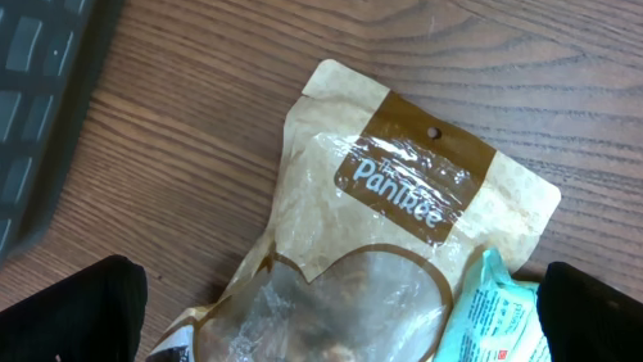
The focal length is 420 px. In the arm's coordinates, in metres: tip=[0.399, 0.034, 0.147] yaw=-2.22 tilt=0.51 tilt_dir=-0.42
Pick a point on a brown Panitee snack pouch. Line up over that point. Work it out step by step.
Brown Panitee snack pouch: pixel (401, 197)
Going straight down, the gripper lands at: (366, 206)
Offset right in the picture ~ 0.018 m
Offset up in the picture ~ 0.005 m
Picture right, in the arm's axes = (cos(yaw), sin(yaw)) = (cos(-2.22), sin(-2.22)) = (-0.605, -0.797)
Picture up, in the arm's axes = (-sin(yaw), cos(yaw)) = (0.797, -0.605)
Move = offset right * picture right + offset up * picture up = 0.018 * (-0.605, -0.797) + 0.005 * (0.797, -0.605) = (-0.007, -0.017) m
Target = tip + move = (0.399, 0.034) + (-0.007, -0.017) = (0.392, 0.017) m
Length of the move = sqrt((-0.007)**2 + (-0.017)**2) = 0.018 m
Lined up before the move (within 0.02 m)? 0.018 < 0.02, so yes
